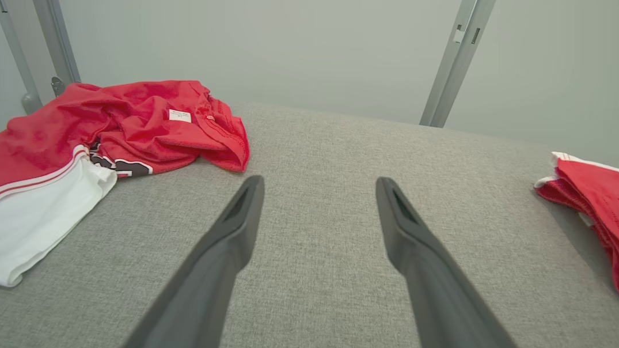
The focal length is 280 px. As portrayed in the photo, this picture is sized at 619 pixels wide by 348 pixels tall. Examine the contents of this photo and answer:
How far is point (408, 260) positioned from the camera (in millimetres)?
80

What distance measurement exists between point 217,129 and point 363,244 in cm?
20.2

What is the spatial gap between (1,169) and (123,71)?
2.008 ft

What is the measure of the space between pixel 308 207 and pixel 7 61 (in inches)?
31.03

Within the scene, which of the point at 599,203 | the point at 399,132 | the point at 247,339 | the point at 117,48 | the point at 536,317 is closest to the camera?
the point at 247,339

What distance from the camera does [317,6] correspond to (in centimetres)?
63.5

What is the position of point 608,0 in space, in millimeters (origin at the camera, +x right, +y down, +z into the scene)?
(667, -387, 581)

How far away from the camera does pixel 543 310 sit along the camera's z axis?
0.20m

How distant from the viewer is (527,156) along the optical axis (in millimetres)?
408

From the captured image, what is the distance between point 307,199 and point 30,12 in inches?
34.20

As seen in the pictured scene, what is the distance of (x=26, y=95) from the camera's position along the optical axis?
63.0 cm

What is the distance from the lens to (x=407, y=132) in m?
0.43

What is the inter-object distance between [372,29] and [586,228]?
1.849 ft

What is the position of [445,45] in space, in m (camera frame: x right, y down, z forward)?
(0.325, -0.307, 0.663)

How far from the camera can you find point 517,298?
0.21 meters

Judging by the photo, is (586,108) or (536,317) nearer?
(536,317)

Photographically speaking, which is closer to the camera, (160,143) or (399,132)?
(160,143)

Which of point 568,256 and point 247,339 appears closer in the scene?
point 247,339

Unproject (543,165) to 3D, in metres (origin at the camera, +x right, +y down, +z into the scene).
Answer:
(0.332, -0.013, 0.390)

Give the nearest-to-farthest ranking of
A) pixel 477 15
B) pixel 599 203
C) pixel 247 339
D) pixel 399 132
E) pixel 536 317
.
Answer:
pixel 247 339, pixel 536 317, pixel 599 203, pixel 399 132, pixel 477 15

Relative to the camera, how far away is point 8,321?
6.32 inches

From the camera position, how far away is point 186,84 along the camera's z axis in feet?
1.44

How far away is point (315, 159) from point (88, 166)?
225mm
